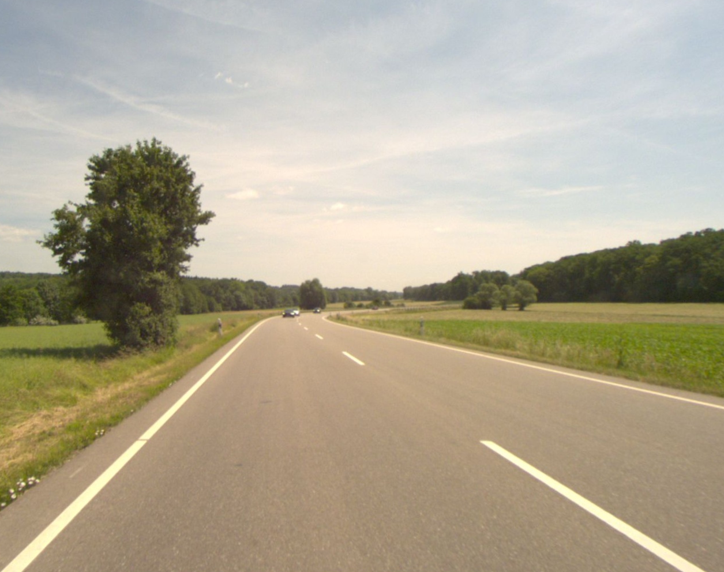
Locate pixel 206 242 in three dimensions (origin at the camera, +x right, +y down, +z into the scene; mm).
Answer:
(-8751, -2460, 28216)

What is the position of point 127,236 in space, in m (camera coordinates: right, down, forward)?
(-9.60, -2.08, 20.20)

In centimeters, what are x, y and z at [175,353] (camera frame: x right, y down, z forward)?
(-729, 256, 1931)

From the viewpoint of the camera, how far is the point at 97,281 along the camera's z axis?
66.0 ft

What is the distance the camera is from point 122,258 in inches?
788

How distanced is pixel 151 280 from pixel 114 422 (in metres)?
15.7

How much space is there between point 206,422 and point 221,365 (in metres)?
7.21

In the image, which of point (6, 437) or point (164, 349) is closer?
point (6, 437)

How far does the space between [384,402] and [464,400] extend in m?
1.40

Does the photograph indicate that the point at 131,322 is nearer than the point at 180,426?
No

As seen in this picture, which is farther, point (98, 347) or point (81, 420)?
point (98, 347)

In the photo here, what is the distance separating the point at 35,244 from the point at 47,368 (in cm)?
659

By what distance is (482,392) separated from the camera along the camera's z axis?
33.3 feet

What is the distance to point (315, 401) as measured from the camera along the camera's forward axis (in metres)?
9.12

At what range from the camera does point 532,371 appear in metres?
13.5

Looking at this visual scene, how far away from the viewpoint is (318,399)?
30.4 ft

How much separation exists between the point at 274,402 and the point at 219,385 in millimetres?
2327

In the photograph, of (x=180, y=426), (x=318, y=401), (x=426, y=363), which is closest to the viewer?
(x=180, y=426)

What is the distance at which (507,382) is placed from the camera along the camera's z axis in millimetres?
11721

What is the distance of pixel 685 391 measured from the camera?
33.3 ft

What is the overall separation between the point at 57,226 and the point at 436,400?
57.7ft

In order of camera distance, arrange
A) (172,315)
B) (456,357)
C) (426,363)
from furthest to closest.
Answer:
(172,315), (456,357), (426,363)

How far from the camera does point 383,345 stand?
22.0 m
